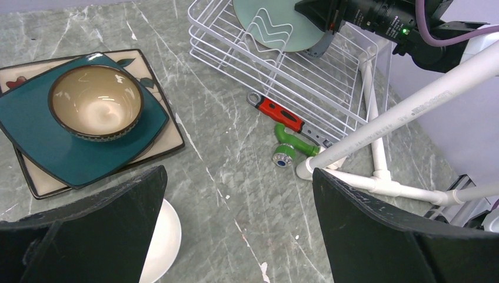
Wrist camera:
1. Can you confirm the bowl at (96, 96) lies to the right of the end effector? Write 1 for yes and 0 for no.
0
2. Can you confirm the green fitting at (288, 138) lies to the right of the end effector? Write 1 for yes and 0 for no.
1
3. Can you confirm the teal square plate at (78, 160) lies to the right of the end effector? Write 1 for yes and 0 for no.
0
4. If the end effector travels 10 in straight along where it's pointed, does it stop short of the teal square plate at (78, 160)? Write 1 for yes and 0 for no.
0
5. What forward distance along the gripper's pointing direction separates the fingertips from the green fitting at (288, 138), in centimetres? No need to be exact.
24
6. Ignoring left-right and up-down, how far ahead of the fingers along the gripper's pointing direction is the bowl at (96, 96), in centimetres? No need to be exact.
20
